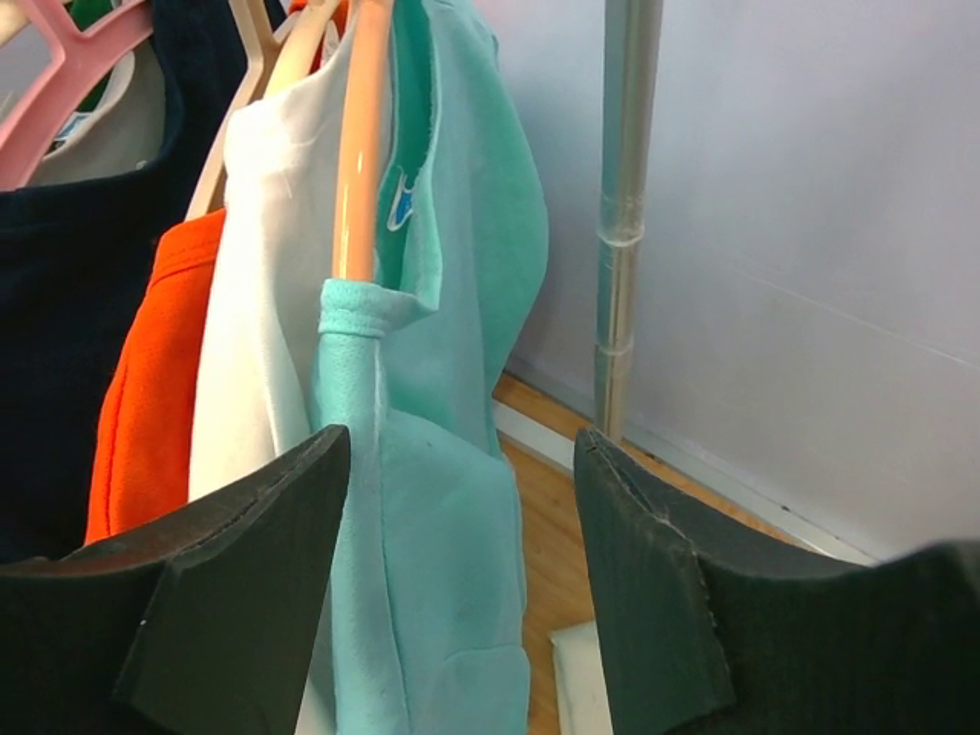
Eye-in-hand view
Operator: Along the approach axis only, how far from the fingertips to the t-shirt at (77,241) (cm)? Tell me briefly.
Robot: 11.8 centimeters in the pointing direction.
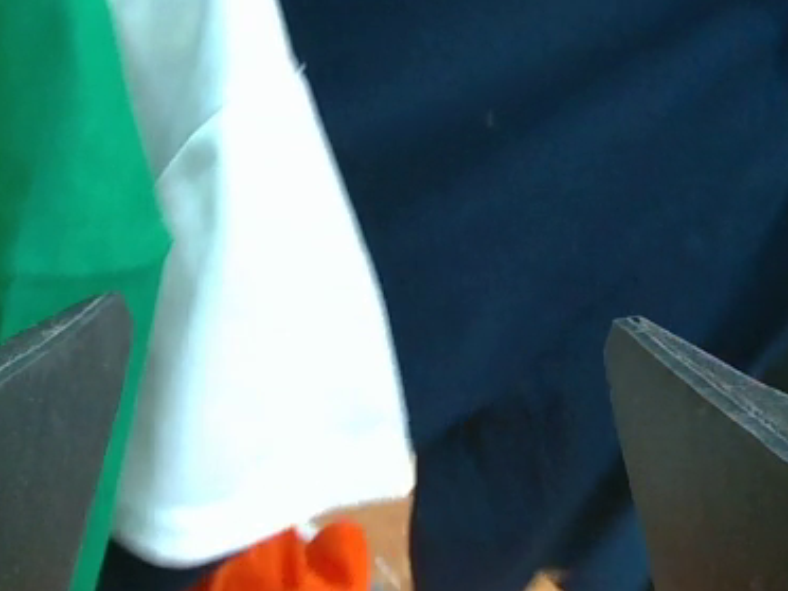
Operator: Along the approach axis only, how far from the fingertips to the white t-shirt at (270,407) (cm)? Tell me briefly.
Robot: 3.1 centimeters in the pointing direction.
